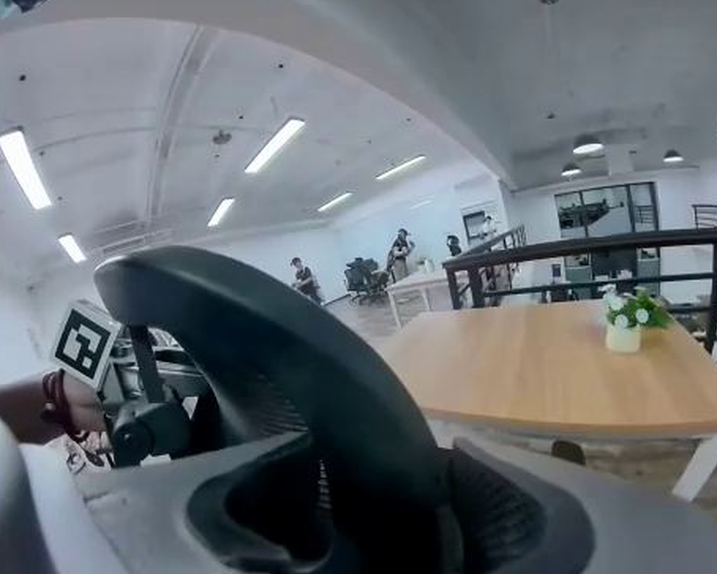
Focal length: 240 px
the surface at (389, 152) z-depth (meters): 5.75
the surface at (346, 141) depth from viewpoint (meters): 4.78
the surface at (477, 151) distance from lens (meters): 2.72
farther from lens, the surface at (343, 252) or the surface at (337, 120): surface at (343, 252)
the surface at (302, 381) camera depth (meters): 0.08
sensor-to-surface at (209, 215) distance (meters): 5.30
